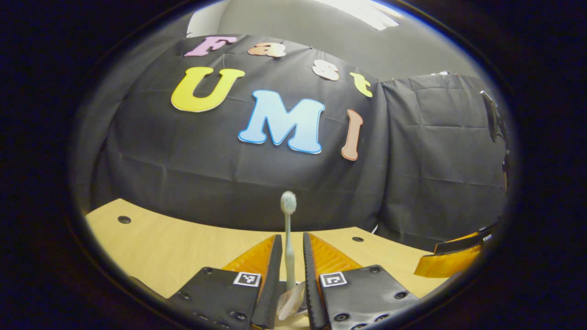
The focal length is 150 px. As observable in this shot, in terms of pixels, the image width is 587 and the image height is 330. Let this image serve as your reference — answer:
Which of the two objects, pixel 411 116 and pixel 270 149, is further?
pixel 411 116

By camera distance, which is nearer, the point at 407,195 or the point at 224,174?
the point at 224,174

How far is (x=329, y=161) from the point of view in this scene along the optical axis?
84.0cm

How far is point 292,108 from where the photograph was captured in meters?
0.770

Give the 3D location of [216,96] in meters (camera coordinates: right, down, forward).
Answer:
(-0.403, -0.426, 0.597)

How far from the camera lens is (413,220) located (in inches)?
27.37

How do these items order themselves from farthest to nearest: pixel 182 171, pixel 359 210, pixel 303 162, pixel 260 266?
1. pixel 359 210
2. pixel 303 162
3. pixel 182 171
4. pixel 260 266

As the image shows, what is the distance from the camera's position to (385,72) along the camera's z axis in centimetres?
112.9

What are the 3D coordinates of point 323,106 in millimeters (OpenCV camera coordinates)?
(186, -450, 845)

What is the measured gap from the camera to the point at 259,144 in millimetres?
694

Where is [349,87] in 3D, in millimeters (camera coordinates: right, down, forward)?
(446, -747, 953)

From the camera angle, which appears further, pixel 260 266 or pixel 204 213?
pixel 204 213

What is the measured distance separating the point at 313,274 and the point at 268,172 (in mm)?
657

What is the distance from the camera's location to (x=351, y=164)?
0.910m

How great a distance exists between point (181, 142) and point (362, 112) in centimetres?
119.8

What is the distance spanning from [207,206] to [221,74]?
812 mm

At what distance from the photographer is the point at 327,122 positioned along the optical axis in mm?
847

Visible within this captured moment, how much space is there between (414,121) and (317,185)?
1021mm

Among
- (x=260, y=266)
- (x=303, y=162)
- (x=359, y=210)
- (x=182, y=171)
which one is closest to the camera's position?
(x=260, y=266)

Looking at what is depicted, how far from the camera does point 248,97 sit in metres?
0.673

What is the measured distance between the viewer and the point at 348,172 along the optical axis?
89.9 centimetres

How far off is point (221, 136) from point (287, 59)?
2.629ft

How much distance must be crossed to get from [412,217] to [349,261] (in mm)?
1049
